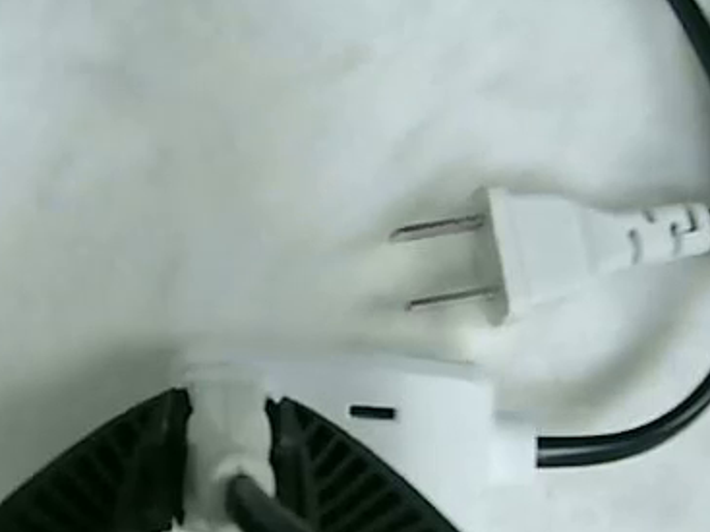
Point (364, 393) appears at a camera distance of 15 cm.
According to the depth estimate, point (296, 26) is 17 cm from the camera.
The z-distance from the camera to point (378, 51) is 17 cm.
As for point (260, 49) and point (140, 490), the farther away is point (260, 49).
